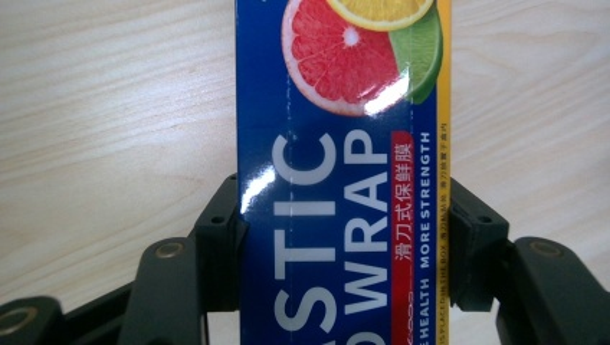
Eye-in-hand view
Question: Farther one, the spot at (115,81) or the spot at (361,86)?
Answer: the spot at (115,81)

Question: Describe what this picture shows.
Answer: A blue box with citrus fruit pictures and large white lettering sits between two black gripper fingers, over a pale wood-grain surface.

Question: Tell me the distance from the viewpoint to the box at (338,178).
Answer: about 7.8 cm

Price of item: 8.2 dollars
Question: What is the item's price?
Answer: The item's price is 8.2 dollars.

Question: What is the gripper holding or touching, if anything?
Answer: A plastic wrap box

